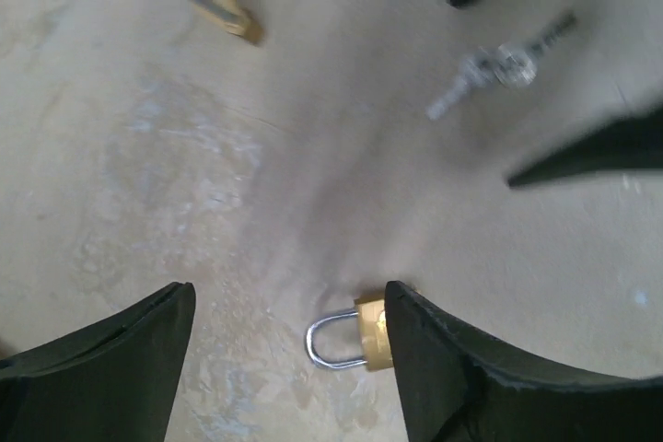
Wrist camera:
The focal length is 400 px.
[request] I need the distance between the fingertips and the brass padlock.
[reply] 6.4 cm
